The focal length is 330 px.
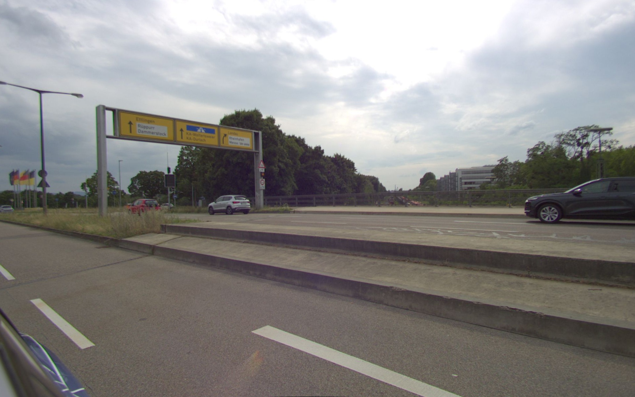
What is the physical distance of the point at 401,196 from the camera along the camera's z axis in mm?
24349

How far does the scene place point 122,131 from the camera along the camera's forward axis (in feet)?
68.5

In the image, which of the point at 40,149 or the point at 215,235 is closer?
the point at 215,235

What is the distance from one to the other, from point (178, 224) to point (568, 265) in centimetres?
1387

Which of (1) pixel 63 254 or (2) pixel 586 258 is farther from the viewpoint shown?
(1) pixel 63 254

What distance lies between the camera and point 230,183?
40.1 m

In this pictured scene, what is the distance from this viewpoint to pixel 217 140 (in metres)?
26.1

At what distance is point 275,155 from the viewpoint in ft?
130

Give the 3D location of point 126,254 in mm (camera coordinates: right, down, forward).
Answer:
(-6010, 1808, 10650)

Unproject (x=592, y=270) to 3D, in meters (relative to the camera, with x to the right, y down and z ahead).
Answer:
(3.66, 0.92, 4.32)

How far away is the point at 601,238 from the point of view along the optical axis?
8.01m

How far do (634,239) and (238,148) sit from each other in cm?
2464

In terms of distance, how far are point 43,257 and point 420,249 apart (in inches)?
461

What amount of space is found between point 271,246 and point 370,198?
60.9 ft

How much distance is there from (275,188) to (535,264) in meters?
41.3

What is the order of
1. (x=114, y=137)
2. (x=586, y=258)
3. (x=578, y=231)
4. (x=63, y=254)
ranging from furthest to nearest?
(x=114, y=137), (x=63, y=254), (x=578, y=231), (x=586, y=258)

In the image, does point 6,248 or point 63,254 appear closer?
point 63,254

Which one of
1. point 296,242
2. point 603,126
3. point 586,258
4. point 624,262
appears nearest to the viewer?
point 624,262

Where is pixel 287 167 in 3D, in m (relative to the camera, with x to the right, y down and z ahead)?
(-3.38, -3.86, 43.79)

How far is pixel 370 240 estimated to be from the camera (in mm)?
7093

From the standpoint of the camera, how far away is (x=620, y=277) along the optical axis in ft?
13.4

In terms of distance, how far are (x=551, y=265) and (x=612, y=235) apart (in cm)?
605

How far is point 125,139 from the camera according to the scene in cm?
2099
